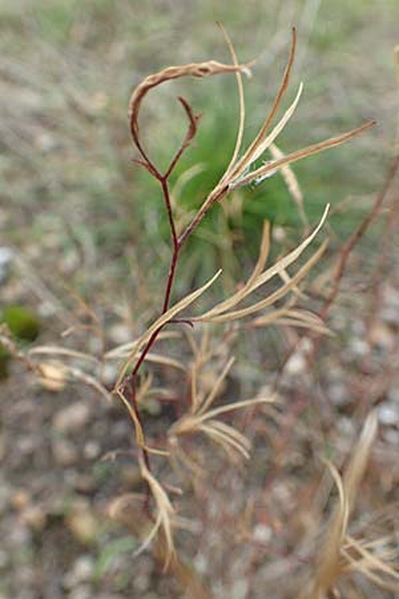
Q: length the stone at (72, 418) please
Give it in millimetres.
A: Around 12 millimeters
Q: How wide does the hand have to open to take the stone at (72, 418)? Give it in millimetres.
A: Around 8 millimeters
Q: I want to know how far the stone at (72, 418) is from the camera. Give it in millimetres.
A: Around 329 millimeters
